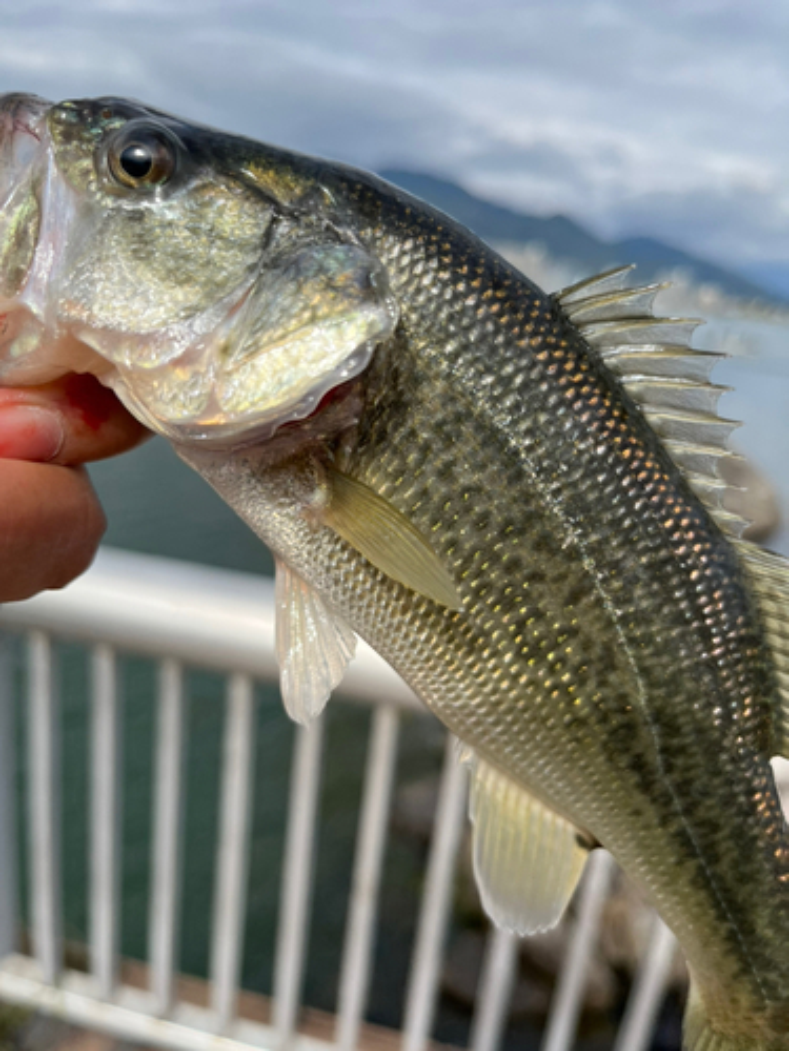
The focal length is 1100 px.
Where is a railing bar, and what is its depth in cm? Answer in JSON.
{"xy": [232, 848], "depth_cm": 216.9}
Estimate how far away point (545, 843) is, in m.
1.180
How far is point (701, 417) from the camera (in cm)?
110.4
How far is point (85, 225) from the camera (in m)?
1.018
